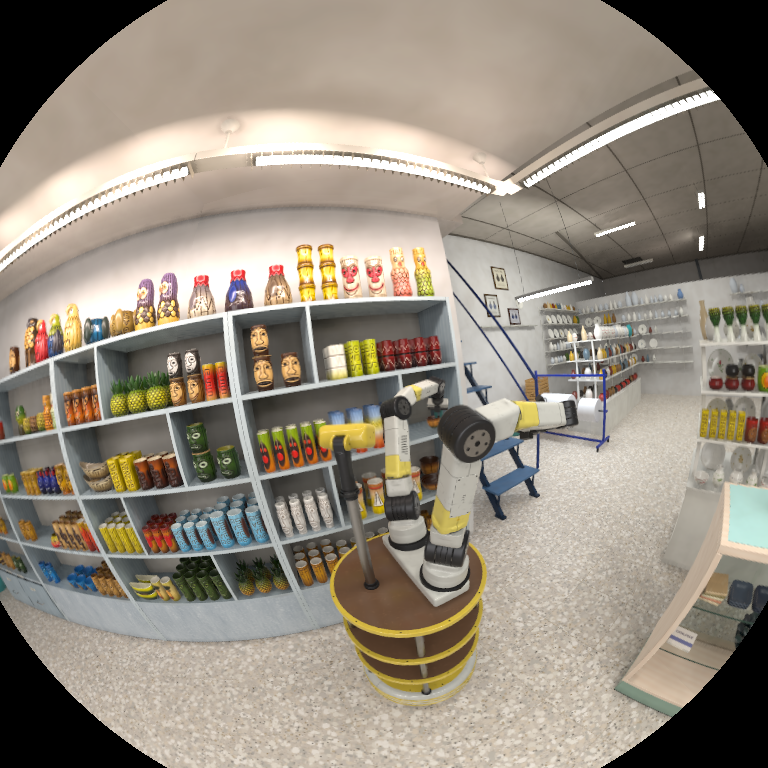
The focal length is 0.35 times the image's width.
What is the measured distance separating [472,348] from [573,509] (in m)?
3.57

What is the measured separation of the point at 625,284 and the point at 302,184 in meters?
12.00

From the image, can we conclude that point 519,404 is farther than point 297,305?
No

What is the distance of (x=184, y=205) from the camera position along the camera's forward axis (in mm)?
1036

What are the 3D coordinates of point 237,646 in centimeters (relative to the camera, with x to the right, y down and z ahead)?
(-96.7, 173.4, 93.4)

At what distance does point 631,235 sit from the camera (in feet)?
12.42

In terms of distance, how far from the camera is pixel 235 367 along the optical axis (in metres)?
1.07

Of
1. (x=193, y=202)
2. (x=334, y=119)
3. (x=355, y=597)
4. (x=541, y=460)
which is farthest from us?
(x=541, y=460)

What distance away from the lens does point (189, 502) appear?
1243 millimetres

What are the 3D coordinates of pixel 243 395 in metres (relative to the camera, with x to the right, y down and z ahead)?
(-0.639, 0.052, 1.093)

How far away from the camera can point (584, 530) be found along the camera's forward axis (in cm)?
162.7

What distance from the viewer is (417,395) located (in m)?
1.16

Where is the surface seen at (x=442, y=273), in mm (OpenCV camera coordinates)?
(454, -858, 1910)

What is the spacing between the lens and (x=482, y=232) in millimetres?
4718

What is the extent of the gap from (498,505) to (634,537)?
1416 mm

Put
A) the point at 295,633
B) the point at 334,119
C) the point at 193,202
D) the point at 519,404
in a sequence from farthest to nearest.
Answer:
1. the point at 295,633
2. the point at 193,202
3. the point at 334,119
4. the point at 519,404

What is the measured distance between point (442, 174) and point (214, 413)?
69.52 inches

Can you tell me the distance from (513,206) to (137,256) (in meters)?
5.19

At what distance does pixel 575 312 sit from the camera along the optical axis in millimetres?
6522

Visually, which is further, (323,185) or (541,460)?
(541,460)

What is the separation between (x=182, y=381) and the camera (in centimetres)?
101.5

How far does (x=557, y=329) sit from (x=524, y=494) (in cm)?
563.1
